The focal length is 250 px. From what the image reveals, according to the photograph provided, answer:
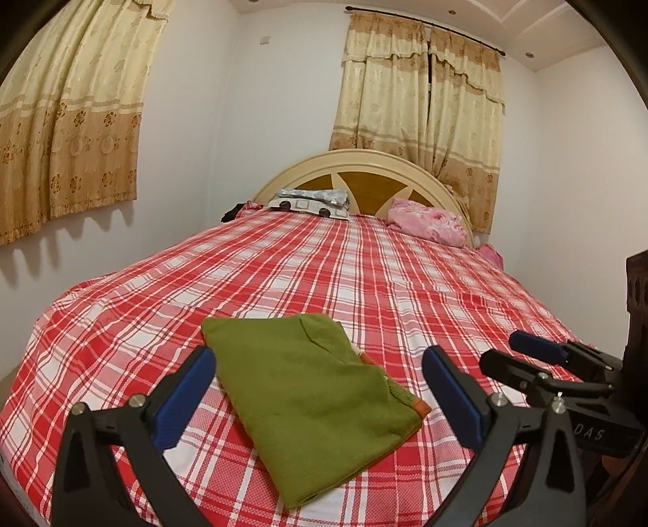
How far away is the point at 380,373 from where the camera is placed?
0.952ft

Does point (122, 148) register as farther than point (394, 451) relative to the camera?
Yes

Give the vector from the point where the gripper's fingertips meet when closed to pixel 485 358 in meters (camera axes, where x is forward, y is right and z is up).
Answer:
(-0.004, 0.109, -0.018)

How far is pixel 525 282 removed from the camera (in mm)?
1741

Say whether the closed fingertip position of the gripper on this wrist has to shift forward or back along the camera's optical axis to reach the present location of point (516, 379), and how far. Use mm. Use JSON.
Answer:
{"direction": "back", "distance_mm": 30}

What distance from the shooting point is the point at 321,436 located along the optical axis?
0.712 feet

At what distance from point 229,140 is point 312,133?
0.764 m

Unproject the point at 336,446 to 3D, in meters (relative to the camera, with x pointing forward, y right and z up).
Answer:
(0.209, 0.020, -0.171)

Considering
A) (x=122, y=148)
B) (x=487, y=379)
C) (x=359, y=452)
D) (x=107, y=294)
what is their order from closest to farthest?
(x=359, y=452) → (x=487, y=379) → (x=107, y=294) → (x=122, y=148)

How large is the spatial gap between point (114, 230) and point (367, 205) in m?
1.846

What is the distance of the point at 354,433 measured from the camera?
0.230 metres

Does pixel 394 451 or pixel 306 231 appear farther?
pixel 306 231

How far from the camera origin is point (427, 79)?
1.430 meters

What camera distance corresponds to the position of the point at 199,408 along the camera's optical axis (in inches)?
10.04

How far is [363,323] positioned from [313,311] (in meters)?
0.107

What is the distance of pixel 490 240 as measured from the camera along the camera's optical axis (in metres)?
1.860

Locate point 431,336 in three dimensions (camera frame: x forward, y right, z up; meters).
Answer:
(0.485, 0.247, -0.127)

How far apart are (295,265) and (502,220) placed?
6.952ft

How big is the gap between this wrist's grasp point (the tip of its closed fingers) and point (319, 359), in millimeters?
208

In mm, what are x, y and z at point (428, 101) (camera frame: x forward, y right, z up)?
(1523, 924, 1462)

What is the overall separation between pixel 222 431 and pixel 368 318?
38.1cm

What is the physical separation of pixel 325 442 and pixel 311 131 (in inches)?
83.19

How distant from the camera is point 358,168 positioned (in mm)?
1816

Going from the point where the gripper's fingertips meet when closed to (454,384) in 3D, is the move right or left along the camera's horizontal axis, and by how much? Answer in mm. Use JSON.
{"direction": "right", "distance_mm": 52}

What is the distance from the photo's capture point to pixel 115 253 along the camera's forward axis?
1148 mm

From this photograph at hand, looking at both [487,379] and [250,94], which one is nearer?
[487,379]

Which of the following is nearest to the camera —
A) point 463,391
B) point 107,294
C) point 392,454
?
point 463,391
